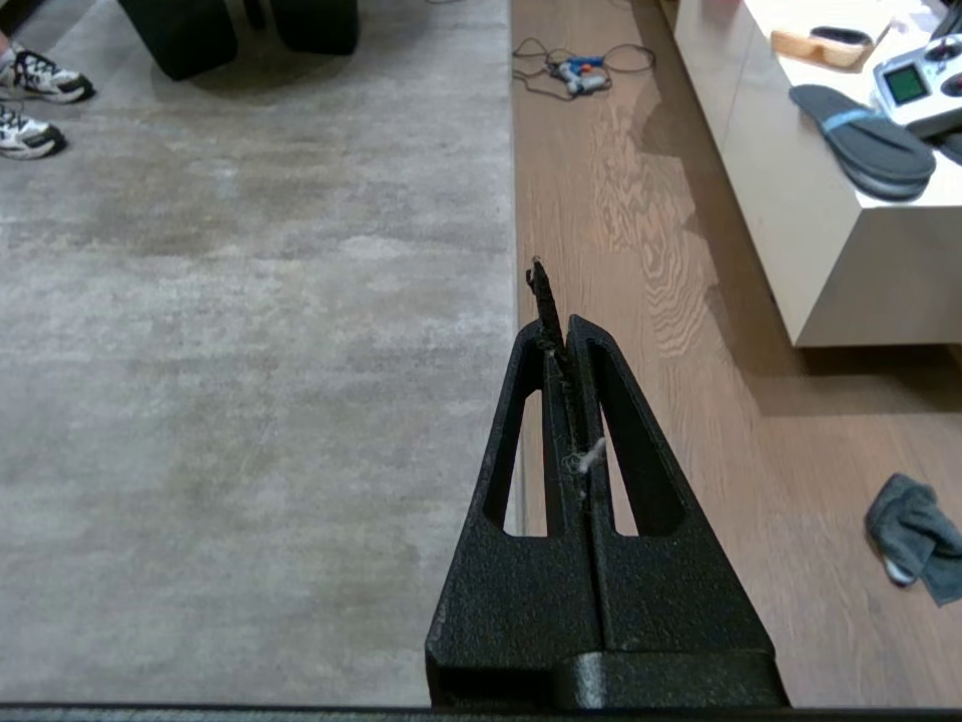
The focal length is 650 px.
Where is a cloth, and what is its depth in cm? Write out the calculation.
Location: (928, 553)
Endpoints: (886, 565), (950, 521)
Size in the image = √((950 - 886)² + (565 - 521)²) = 78 px
Real size ≈ 11.3 cm
Depth = focal length × real size / size in the image = 650 × 11.3 / 78 = 94.2 cm
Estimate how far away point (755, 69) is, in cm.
123.2
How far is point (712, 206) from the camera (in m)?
1.51
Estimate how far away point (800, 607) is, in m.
0.94
